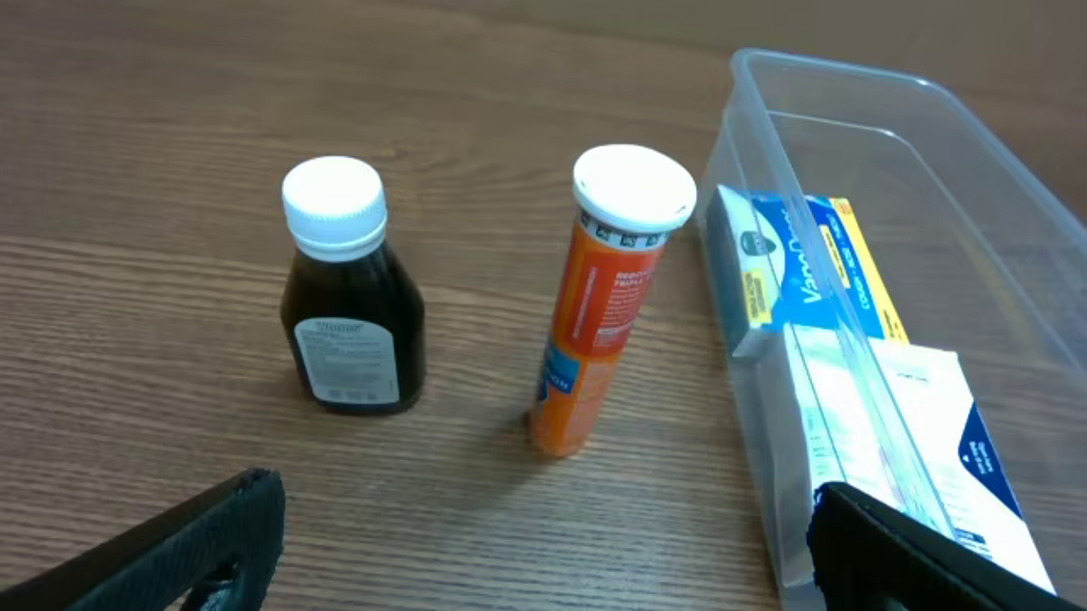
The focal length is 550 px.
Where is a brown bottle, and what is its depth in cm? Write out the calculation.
Pixel: (352, 302)
Opposite edges: (287, 285), (415, 285)
Size in the image = 415 - 287 = 128 px
Actual size ~ 4.3 cm
Depth = focal length * actual size / size in the image = 550 * 4.3 / 128 = 18.5 cm
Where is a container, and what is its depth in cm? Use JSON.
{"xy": [636, 189], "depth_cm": 14.5}
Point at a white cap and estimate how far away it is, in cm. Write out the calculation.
Pixel: (333, 194)
Opposite edges: (325, 156), (346, 259)
Size in the image = sqrt((346 - 325)**2 + (259 - 156)**2) = 105 px
Actual size ~ 3.4 cm
Depth = focal length * actual size / size in the image = 550 * 3.4 / 105 = 17.8 cm
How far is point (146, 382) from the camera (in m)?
0.23
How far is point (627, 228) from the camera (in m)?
0.14
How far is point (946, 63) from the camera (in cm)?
56.5
